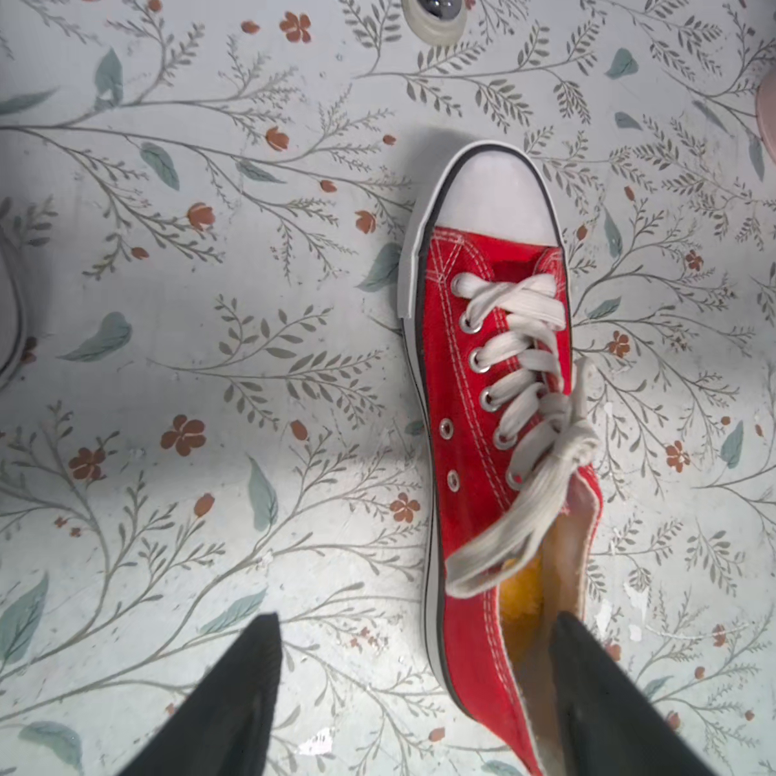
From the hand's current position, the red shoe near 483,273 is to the right.
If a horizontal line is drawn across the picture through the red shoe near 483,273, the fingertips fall below it.
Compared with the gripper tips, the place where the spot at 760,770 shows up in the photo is lower.
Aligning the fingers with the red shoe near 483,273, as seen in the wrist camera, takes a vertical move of 5 centimetres up.
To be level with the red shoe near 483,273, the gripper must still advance 12 centimetres.
